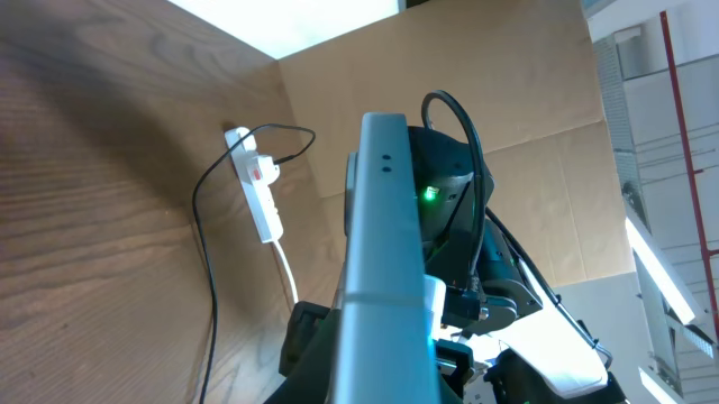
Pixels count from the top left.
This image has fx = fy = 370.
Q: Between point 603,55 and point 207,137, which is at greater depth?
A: Point 603,55
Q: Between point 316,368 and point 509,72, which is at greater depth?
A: Point 509,72
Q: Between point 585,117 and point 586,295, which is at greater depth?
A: Point 586,295
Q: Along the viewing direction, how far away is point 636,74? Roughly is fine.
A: Approx. 3.20 metres
